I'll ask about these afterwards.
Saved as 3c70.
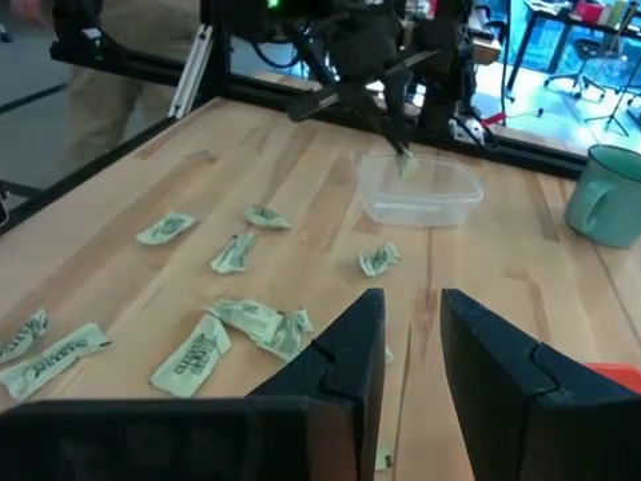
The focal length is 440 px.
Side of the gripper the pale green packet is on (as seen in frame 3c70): left
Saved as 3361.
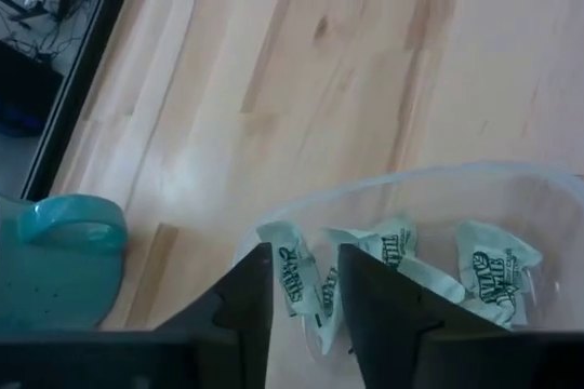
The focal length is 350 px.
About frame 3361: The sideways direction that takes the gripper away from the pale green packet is left.
